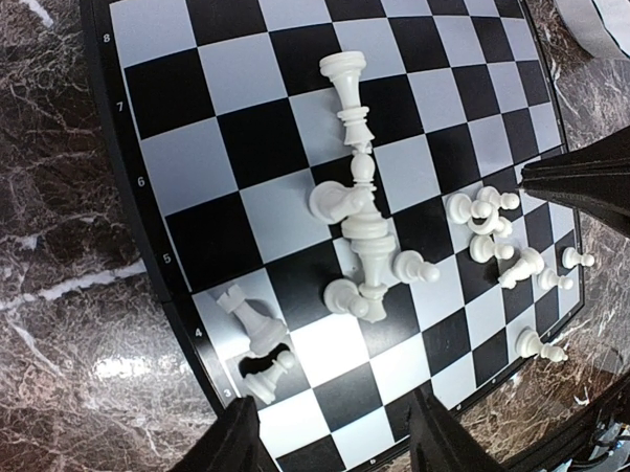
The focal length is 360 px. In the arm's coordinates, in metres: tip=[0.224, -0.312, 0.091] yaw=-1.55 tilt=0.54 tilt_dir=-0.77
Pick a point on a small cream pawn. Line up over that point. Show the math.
Small cream pawn: pixel (572, 257)
Spot straight below the gripper: (277, 341)
Offset right in the picture ≈ 0.216 m
Offset up in the picture ≈ 0.019 m
Picture right, in the arm's axes = (cos(yaw), sin(yaw)) = (cos(-1.55), sin(-1.55)) = (0.021, -1.000)
Picture up, in the arm's axes = (-sin(yaw), cos(yaw)) = (1.000, 0.021)
Move = offset right · picture right + offset up · picture up = 0.216 · (0.021, -1.000) + 0.019 · (1.000, 0.021) = (0.024, -0.216) m
New position = tip + move = (0.224, -0.312) + (0.024, -0.216) = (0.248, -0.528) m
Length of the move = √(0.024² + (-0.216)²) = 0.217 m
Lined up to begin with (within 0.02 m)? 0.217 ≥ 0.02, so no
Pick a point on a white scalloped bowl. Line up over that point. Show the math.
White scalloped bowl: pixel (597, 10)
Spot straight below the gripper: (277, 341)
Offset right in the picture ≈ 0.254 m
Offset up in the picture ≈ 0.219 m
Picture right, in the arm's axes = (cos(yaw), sin(yaw)) = (cos(-1.55), sin(-1.55)) = (0.021, -1.000)
Picture up, in the arm's axes = (-sin(yaw), cos(yaw)) = (1.000, 0.021)
Move = offset right · picture right + offset up · picture up = 0.254 · (0.021, -1.000) + 0.219 · (1.000, 0.021) = (0.224, -0.249) m
New position = tip + move = (0.224, -0.312) + (0.224, -0.249) = (0.448, -0.561) m
Length of the move = √(0.224² + (-0.249)²) = 0.335 m
Lined up to begin with (within 0.02 m)? 0.335 ≥ 0.02, so no
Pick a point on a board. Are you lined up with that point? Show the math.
Board: pixel (217, 105)
Spot straight below the gripper: (277, 341)
Offset right in the picture ≈ -0.023 m
Offset up in the picture ≈ 0.099 m
Picture right, in the arm's axes = (cos(yaw), sin(yaw)) = (cos(-1.55), sin(-1.55)) = (0.021, -1.000)
Picture up, in the arm's axes = (-sin(yaw), cos(yaw)) = (1.000, 0.021)
Move = offset right · picture right + offset up · picture up = -0.023 · (0.021, -1.000) + 0.099 · (1.000, 0.021) = (0.099, 0.025) m
New position = tip + move = (0.224, -0.312) + (0.099, 0.025) = (0.323, -0.287) m
Length of the move = √(0.099² + 0.025²) = 0.102 m
Lined up (within 0.02 m)? 0.102 ≥ 0.02, so no
